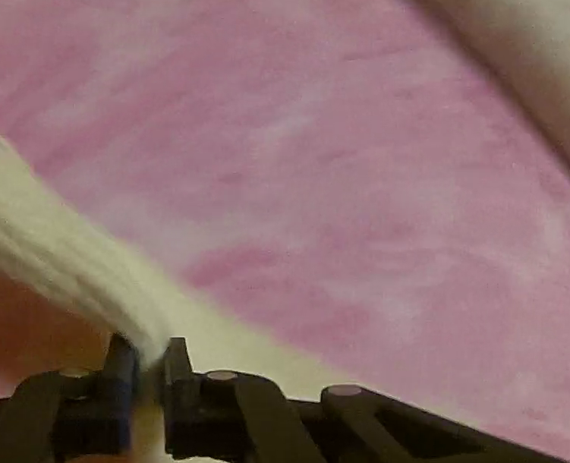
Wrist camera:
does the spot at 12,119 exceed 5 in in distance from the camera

Yes

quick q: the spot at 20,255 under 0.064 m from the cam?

No

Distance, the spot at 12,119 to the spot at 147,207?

roughly 74 mm

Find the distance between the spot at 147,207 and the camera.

I'd estimate 250 mm.

